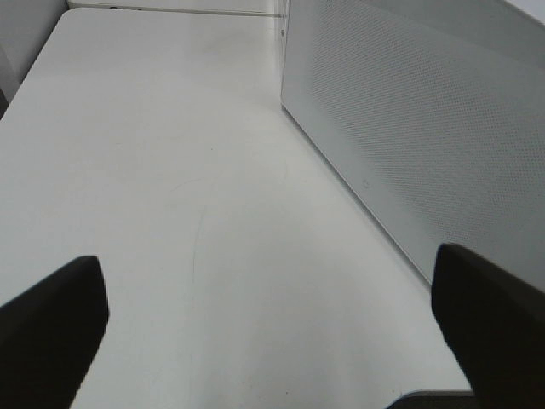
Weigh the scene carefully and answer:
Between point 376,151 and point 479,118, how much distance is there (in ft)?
0.395

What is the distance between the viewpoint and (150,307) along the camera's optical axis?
360 mm

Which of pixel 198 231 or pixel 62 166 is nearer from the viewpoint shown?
pixel 198 231

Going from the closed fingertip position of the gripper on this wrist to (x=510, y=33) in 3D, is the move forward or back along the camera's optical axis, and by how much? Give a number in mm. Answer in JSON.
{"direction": "forward", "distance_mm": 124}

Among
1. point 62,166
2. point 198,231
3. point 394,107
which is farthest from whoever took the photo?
point 62,166

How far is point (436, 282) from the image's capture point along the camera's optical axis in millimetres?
121

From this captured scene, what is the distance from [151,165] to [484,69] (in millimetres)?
339

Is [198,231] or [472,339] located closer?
[472,339]

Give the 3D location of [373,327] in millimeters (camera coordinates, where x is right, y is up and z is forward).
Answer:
(87, -121, 360)

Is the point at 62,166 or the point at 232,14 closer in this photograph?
the point at 62,166

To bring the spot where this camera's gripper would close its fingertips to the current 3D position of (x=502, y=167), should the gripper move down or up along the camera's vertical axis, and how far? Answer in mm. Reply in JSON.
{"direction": "up", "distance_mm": 44}

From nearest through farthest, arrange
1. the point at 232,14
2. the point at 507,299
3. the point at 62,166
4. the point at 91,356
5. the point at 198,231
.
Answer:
the point at 507,299 → the point at 91,356 → the point at 198,231 → the point at 62,166 → the point at 232,14

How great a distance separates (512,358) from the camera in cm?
8.8

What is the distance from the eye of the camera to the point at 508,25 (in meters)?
0.244

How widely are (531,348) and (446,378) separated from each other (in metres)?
0.295

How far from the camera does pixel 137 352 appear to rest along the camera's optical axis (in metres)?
0.335

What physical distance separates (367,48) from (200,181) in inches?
8.59

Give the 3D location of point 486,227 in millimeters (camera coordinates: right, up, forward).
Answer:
(154, -30, 303)

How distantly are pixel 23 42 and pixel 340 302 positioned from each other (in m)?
0.544

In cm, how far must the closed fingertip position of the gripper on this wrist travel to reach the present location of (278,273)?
27.2

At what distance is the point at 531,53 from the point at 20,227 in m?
0.436

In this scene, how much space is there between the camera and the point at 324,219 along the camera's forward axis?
0.433 meters

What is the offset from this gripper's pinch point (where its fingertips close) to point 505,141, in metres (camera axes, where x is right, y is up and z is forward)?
(0.149, 0.060, 0.148)

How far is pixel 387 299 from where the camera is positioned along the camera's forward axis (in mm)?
377

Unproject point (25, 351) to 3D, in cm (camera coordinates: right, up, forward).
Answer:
(-4.9, -3.3, 8.4)

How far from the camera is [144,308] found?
359 mm

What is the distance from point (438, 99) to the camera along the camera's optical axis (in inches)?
12.18
